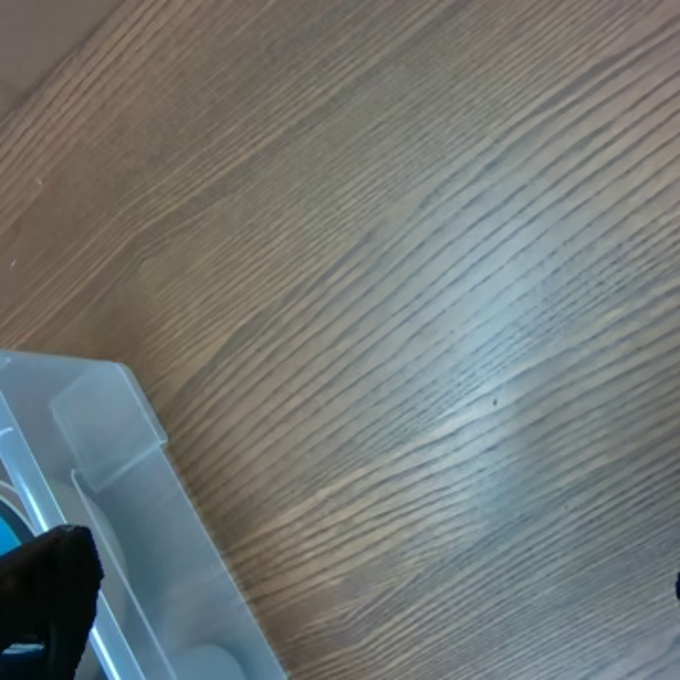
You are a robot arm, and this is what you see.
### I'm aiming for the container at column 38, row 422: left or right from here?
left

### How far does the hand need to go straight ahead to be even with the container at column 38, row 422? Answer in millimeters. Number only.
212

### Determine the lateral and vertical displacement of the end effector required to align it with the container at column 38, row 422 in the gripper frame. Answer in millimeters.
left by 189 and down by 110

